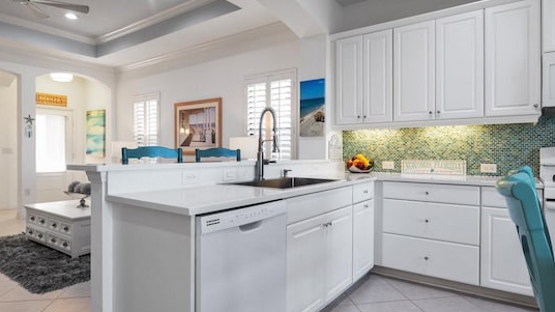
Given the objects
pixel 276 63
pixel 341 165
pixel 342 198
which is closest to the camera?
pixel 342 198

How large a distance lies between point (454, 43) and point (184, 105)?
4.20 meters

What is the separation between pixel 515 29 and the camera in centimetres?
267

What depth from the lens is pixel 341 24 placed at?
3.94 m

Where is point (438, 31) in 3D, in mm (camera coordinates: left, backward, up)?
(-1476, -2998, 1139)

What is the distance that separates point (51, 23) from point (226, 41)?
2.72 metres

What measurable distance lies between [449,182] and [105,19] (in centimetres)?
512

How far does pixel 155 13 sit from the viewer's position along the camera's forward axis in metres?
4.77

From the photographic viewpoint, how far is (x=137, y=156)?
84.2 inches

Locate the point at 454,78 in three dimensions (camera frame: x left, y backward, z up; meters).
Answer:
(-1.59, -2.94, 0.70)

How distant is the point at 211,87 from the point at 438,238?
3972 mm

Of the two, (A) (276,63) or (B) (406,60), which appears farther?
(A) (276,63)

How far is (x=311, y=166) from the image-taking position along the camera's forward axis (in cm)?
319

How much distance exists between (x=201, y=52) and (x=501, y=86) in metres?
4.31

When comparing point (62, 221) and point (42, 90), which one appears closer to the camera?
point (62, 221)

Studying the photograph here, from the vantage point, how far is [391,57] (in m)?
3.24

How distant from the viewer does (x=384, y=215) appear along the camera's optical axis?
9.93 feet

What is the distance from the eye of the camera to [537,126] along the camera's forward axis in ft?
9.35

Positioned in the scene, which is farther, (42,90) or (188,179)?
(42,90)

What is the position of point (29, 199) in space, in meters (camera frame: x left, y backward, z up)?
(4.28, -5.82, -0.75)

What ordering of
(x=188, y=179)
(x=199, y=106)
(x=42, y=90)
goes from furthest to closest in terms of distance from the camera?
1. (x=42, y=90)
2. (x=199, y=106)
3. (x=188, y=179)

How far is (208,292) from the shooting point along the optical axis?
1393 mm

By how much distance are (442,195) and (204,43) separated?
13.6ft
